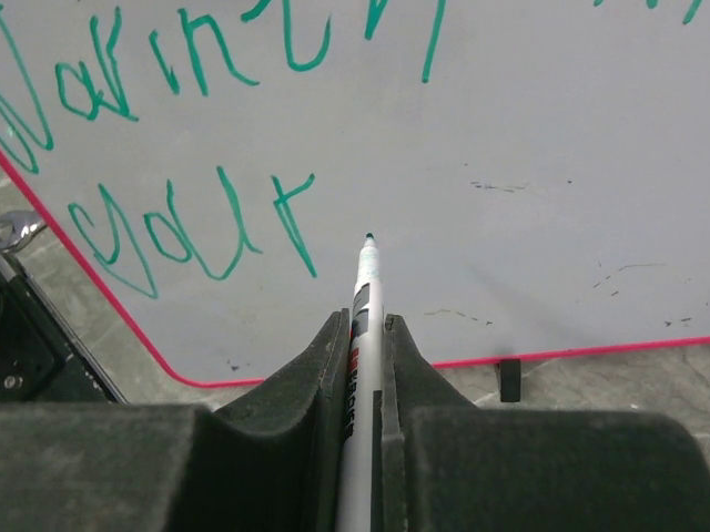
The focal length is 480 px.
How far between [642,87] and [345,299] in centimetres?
19.1

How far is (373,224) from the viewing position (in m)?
0.260

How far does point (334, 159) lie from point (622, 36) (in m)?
0.135

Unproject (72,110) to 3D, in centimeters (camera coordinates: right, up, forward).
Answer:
(-13.4, 7.4, 23.7)

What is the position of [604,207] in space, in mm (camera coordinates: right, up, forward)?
(129, 30, 239)

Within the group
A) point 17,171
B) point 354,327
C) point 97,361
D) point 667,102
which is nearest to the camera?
point 354,327

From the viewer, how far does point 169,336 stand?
33.4 centimetres

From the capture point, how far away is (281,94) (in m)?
0.216

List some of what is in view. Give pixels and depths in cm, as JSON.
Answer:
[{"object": "white marker", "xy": [364, 283], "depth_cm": 16.0}]

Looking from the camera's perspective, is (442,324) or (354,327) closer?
(354,327)

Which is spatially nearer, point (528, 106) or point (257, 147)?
point (528, 106)

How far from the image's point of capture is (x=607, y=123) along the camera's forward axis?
0.210 metres

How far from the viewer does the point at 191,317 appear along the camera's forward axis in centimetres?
32.1

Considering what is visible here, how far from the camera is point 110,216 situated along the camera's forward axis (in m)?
0.275

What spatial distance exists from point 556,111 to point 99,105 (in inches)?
8.36

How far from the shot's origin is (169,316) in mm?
321

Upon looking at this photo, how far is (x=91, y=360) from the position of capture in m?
0.425

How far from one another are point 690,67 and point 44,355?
0.496 m
